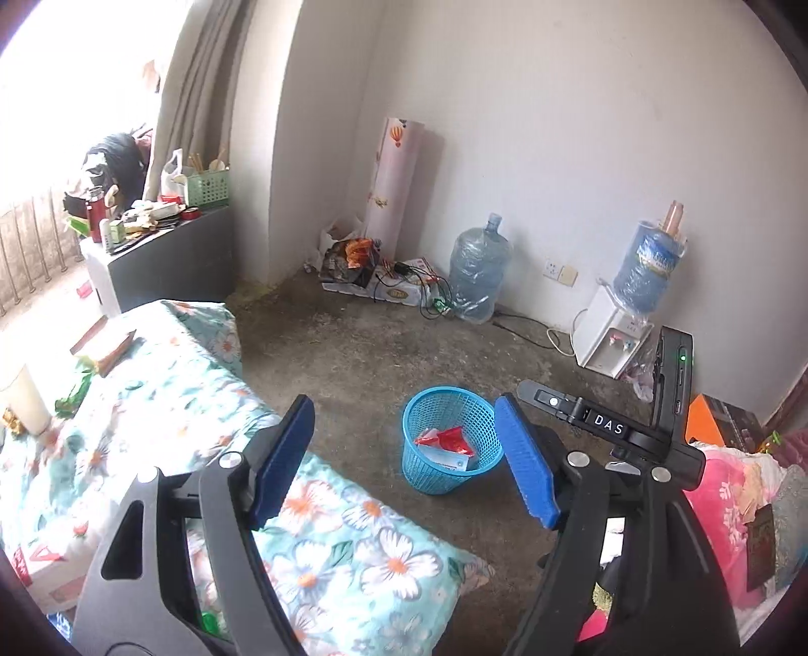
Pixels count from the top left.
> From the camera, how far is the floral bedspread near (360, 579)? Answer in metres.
0.191 metres
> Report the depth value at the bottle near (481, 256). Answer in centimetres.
128.8 centimetres
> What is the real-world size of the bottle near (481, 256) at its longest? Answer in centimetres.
50.6 centimetres
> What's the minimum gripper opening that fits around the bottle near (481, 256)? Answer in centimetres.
25.6 centimetres
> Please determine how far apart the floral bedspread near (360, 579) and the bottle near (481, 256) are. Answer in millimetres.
1258 millimetres
